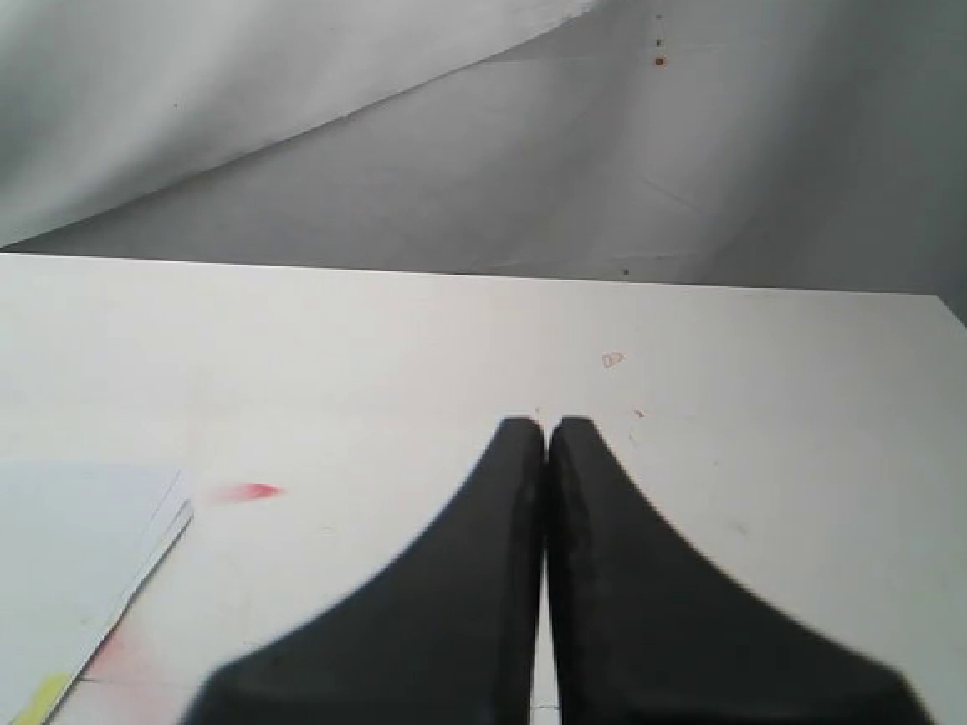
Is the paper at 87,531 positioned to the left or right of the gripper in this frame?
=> left
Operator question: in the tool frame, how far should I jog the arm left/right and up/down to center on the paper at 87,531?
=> left by 21.1 cm; down by 17.2 cm
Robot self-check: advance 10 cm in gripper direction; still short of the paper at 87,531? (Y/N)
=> Y
